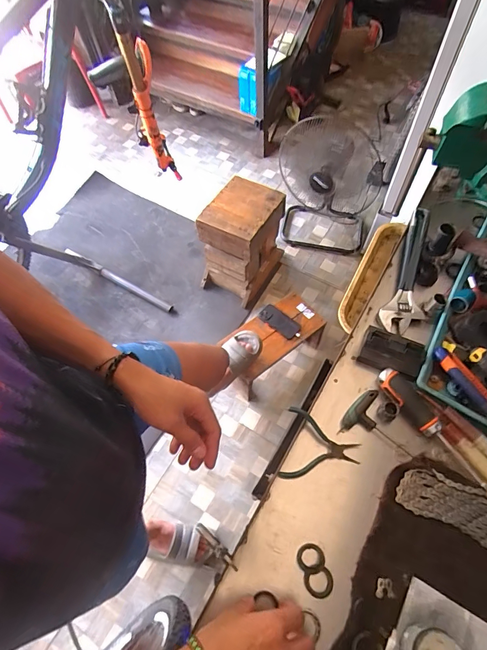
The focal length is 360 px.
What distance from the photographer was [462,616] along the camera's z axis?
1.442 ft

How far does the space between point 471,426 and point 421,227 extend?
398mm

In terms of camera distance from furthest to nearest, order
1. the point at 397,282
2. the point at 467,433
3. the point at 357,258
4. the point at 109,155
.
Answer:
the point at 109,155, the point at 357,258, the point at 397,282, the point at 467,433

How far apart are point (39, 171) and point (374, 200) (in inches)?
69.24

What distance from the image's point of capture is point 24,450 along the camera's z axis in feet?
1.011

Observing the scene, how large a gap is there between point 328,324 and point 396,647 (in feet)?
4.600

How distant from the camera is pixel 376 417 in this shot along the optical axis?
0.574 meters

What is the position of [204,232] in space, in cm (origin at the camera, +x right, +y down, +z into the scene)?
(-16.5, -38.5, 151.9)

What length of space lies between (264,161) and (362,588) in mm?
2207

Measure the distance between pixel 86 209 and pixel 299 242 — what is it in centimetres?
119.7

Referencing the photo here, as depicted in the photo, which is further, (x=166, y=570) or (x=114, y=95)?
(x=114, y=95)

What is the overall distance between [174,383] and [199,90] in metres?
2.418

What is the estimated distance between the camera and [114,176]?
2.304m

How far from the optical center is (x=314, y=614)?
1.457 ft

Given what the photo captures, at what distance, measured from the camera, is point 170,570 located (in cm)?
122.5

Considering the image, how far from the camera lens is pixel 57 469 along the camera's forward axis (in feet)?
1.171

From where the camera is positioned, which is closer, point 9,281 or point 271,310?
point 9,281

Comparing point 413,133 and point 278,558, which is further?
point 413,133

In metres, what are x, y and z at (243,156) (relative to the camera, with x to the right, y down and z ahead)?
(-0.001, -1.060, 2.281)

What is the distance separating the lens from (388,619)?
438 millimetres

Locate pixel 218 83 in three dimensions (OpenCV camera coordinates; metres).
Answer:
(-0.157, -1.496, 2.252)

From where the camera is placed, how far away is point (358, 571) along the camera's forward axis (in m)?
0.465

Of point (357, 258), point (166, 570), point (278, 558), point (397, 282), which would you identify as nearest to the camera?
point (278, 558)
